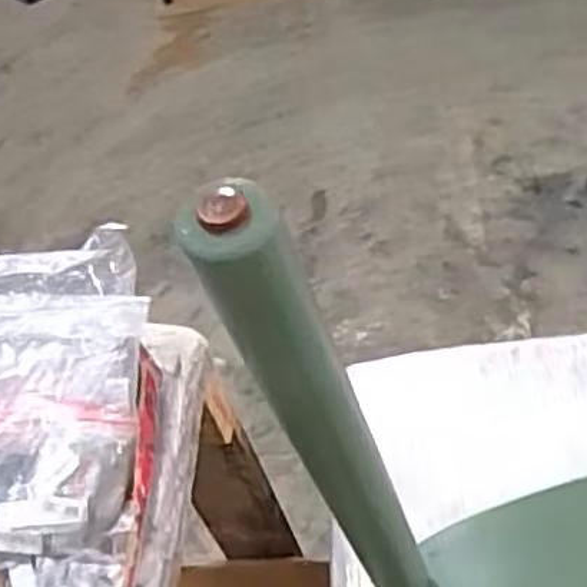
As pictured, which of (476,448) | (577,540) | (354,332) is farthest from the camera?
(354,332)

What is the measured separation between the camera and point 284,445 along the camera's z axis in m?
1.565

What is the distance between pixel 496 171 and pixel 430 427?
1.209 m

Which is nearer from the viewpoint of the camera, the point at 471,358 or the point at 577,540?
the point at 577,540

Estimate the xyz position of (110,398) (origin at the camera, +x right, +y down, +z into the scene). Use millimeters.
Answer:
(-127, 73, 617)

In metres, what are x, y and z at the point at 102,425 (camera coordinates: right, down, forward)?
(-0.131, 0.090, 0.606)

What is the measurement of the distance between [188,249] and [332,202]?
169.7 centimetres

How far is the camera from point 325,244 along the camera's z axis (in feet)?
6.043

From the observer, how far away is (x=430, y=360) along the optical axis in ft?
2.806

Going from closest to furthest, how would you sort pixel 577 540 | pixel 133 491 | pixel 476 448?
pixel 133 491 → pixel 577 540 → pixel 476 448

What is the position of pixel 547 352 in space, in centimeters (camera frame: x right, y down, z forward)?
(24.2, 5.6, 84.1)

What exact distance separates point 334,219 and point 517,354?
3.502 ft

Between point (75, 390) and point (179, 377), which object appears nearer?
point (75, 390)

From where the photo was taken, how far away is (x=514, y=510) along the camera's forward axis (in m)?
0.693

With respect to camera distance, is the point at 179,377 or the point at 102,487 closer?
the point at 102,487

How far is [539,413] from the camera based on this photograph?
0.800 metres

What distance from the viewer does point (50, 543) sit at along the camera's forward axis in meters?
0.601

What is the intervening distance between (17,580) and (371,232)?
1.376 m

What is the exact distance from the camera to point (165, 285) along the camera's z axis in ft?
6.344

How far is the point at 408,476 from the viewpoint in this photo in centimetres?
76.5

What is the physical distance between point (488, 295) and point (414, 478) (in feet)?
3.255

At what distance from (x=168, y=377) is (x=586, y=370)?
38.9cm

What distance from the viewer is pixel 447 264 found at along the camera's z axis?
1.815 meters
